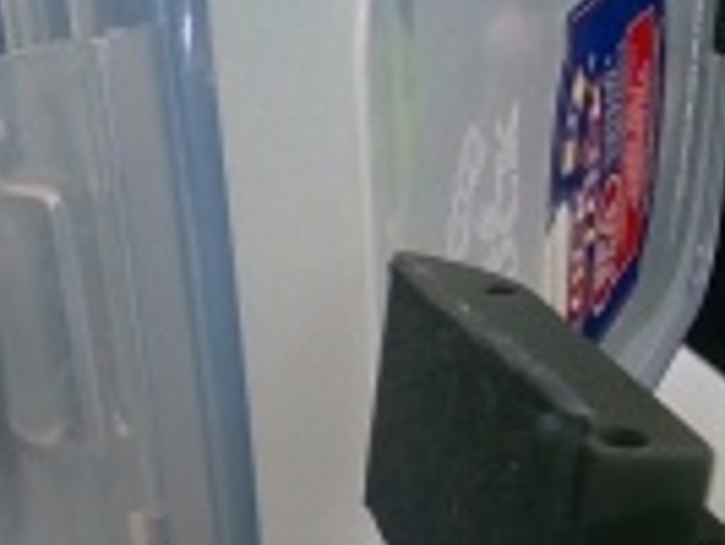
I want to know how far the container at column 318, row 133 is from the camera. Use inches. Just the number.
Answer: 5
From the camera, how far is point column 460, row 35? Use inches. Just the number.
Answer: 7
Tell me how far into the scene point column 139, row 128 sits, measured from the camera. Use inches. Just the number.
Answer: 4
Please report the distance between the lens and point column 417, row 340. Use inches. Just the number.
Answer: 5
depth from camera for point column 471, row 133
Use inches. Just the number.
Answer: 7
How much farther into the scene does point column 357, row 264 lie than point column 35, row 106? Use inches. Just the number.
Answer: 2
